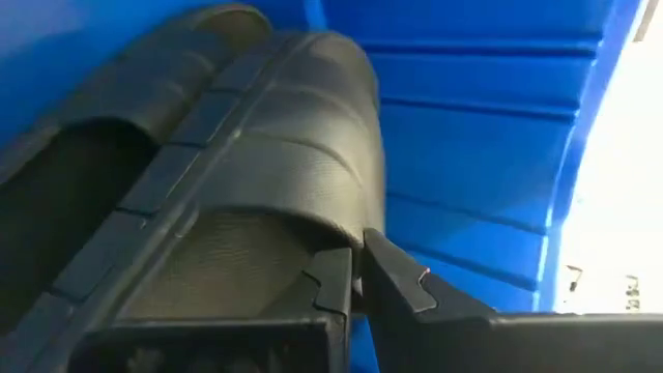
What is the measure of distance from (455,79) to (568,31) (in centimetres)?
4.6

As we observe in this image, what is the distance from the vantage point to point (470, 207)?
17.2cm

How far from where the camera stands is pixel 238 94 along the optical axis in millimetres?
107

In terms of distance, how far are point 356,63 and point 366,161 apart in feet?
0.158

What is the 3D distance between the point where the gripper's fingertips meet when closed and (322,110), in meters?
0.045

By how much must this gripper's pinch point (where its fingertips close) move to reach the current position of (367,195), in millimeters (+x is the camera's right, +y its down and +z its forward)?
(2, -15, 3)

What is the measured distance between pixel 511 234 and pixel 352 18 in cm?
13.2

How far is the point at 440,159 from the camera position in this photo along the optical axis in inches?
6.96

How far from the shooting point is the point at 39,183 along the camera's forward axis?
0.108m

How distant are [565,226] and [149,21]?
8.70 inches

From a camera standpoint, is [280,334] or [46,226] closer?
[280,334]

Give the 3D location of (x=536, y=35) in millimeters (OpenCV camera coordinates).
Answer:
(84, -61, 137)

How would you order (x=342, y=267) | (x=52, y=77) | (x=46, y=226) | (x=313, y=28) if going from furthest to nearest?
(x=313, y=28) → (x=52, y=77) → (x=46, y=226) → (x=342, y=267)

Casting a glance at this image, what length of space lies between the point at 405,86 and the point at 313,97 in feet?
0.258

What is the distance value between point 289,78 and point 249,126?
2.7 centimetres

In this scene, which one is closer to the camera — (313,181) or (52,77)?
(313,181)

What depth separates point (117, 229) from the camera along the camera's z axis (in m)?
0.082

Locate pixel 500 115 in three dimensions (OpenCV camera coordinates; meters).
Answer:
(0.082, -0.033, 0.161)

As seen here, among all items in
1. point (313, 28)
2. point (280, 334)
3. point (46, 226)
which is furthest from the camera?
point (313, 28)

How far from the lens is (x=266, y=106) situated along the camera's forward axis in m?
0.105

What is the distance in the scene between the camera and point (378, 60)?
0.174 m

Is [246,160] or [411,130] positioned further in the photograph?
[411,130]

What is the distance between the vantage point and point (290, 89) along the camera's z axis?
11.2 centimetres

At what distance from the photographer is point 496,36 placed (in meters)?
0.143

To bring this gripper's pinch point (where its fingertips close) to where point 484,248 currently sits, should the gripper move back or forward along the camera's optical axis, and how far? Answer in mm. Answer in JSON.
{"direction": "forward", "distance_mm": 59}

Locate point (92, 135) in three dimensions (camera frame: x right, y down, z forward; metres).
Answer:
(-0.082, -0.017, 0.116)

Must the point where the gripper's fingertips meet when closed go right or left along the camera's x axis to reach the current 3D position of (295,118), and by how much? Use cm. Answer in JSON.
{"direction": "left", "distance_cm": 2.1}
